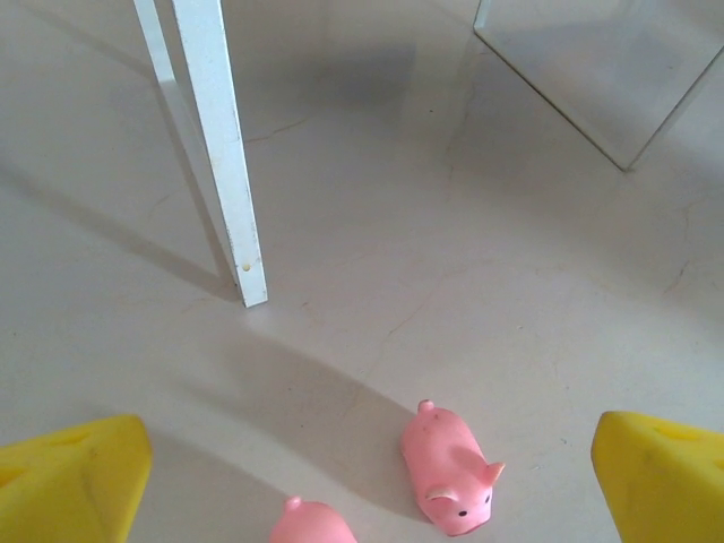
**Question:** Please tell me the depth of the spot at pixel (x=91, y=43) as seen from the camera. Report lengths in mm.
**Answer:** 335mm.

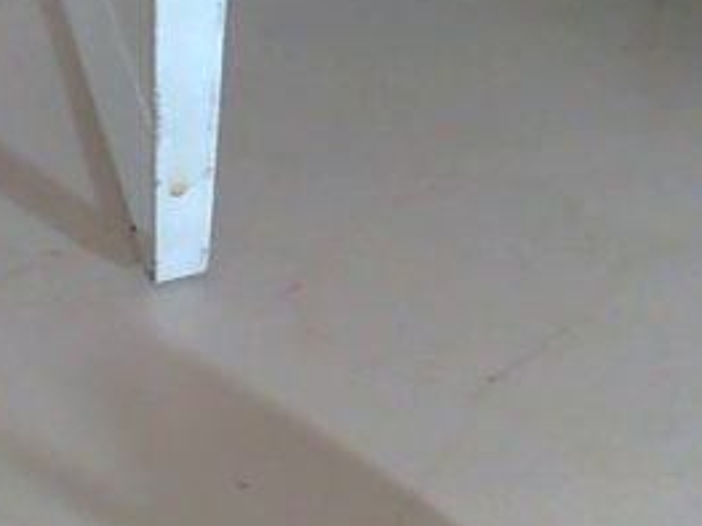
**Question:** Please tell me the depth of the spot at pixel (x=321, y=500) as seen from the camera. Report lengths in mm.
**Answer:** 203mm.

